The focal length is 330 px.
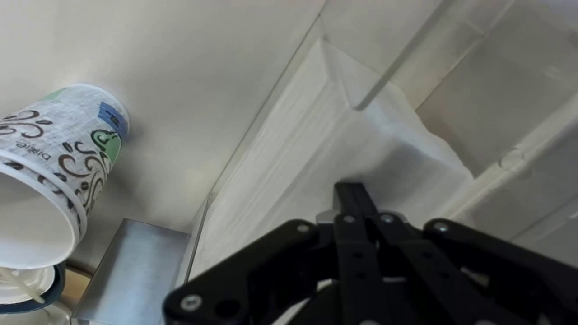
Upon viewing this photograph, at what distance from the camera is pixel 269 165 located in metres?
0.20

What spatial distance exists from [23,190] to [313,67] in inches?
8.67

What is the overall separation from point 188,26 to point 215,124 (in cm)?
8.1

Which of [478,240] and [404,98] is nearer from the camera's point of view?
[478,240]

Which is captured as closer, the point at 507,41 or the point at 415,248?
the point at 415,248

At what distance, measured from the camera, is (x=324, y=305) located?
0.09m

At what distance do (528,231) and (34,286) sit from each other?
0.42 metres

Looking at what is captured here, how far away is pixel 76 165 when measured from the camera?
0.658 feet

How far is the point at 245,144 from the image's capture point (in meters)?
0.29

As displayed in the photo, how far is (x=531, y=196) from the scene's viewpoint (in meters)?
0.17

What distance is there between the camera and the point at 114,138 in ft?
0.82

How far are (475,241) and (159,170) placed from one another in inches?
10.86

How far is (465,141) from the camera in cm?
22.4

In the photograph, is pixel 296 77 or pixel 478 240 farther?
pixel 296 77

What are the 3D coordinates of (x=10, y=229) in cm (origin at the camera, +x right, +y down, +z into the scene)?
(-18.4, 4.3, 21.8)

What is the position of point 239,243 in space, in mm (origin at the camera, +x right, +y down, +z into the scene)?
(-31, 47, 198)

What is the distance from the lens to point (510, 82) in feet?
0.68

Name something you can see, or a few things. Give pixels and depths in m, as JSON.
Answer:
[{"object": "white serviettes", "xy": [284, 180], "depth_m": 0.176}]
